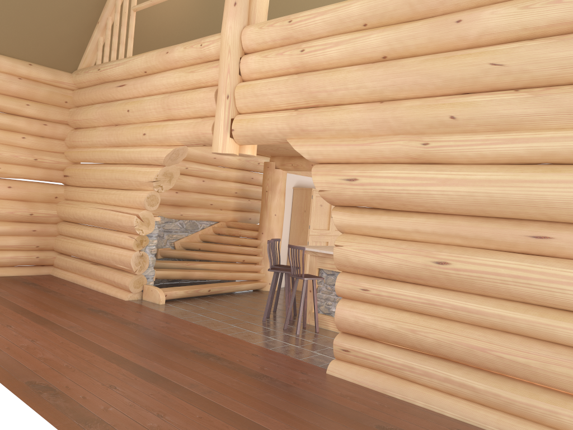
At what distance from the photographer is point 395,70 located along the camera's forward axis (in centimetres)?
546

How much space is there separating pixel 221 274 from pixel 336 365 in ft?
16.6

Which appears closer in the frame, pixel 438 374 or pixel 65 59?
pixel 438 374

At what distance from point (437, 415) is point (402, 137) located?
9.40 ft

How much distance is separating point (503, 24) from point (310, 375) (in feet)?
13.7

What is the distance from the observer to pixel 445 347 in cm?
489

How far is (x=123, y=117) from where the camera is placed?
9.30 metres

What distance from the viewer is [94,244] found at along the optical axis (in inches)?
385

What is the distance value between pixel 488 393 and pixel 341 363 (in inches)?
65.9

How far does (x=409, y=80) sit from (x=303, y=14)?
1.97 m

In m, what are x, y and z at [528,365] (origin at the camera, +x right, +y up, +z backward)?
(2.14, -1.33, -4.38)

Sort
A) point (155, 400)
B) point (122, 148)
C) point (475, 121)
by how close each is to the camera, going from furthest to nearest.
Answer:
point (122, 148)
point (475, 121)
point (155, 400)

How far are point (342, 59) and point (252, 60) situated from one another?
5.09 feet

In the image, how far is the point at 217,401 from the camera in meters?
4.64

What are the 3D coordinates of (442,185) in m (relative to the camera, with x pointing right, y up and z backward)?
(1.57, 0.29, -4.97)

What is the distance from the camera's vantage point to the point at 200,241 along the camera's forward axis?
37.8ft

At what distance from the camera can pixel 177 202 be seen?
10894mm

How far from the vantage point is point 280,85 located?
660 centimetres

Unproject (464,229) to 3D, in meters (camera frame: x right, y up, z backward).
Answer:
(1.78, -0.15, -4.95)

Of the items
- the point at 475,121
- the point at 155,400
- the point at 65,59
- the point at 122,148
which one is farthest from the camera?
the point at 65,59

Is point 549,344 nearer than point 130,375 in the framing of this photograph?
Yes

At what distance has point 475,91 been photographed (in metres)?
5.02

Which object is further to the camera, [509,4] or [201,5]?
[201,5]
